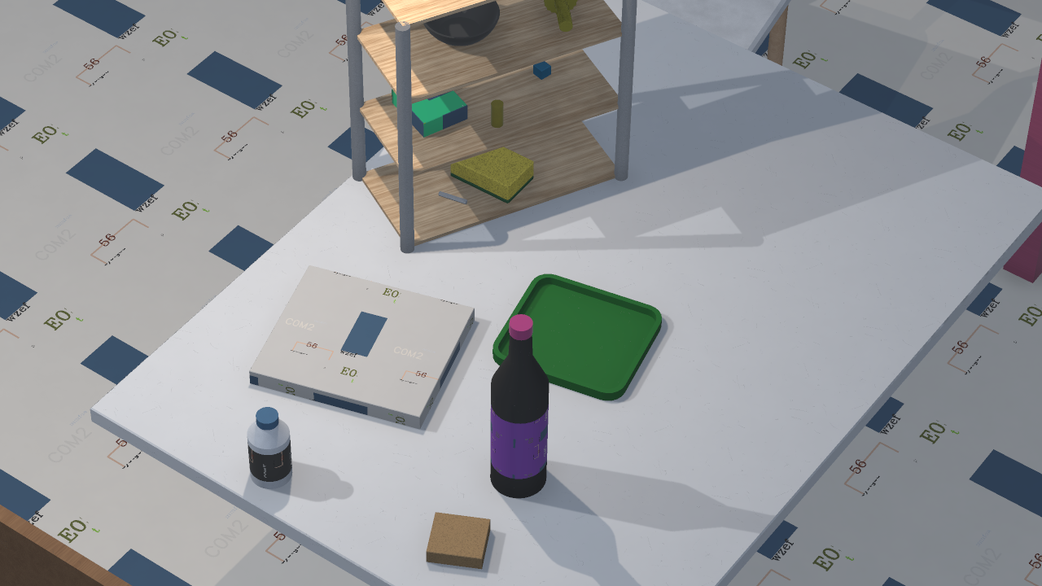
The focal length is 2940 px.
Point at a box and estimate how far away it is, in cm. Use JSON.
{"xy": [363, 347], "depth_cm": 409.7}
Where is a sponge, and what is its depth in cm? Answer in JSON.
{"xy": [496, 172], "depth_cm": 432.5}
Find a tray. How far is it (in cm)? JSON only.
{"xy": [584, 335], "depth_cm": 415.0}
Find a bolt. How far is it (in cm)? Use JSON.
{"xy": [562, 12], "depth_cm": 415.8}
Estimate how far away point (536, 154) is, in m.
4.41
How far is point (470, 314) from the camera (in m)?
4.14
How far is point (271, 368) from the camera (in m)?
4.07
